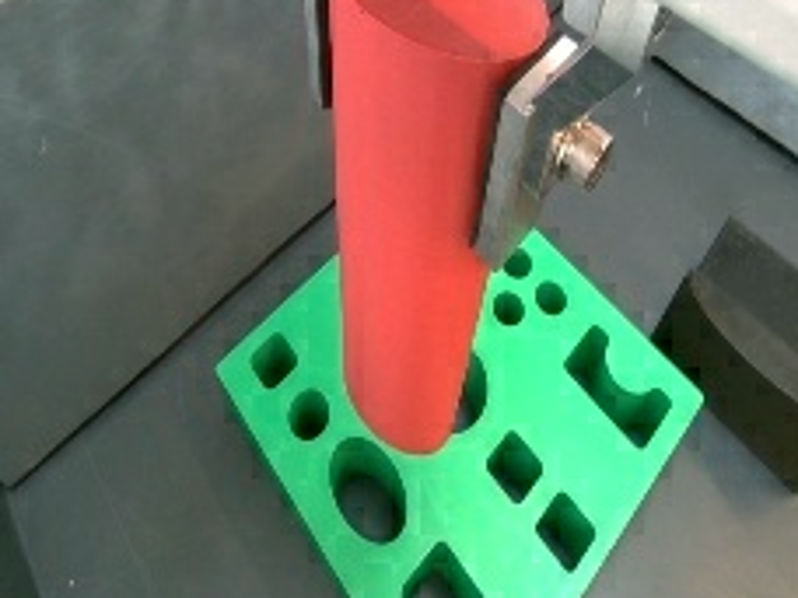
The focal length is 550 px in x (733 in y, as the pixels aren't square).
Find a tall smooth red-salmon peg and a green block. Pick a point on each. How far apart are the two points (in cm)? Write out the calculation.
Tall smooth red-salmon peg: pixel (418, 194), depth ≈ 14.2 cm
Green block: pixel (474, 526), depth ≈ 32.3 cm
Gap in the image plane ≈ 13.9 cm
Depth gap = 32.3 − 14.2 = 18.1 cm
Straight-line distance = √(gap in the image plane² + depth gap²) = √(13.9² + 18.1²) = 22.8 cm
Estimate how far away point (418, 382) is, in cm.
19.3
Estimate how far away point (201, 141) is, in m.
0.435
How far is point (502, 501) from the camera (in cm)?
32.9
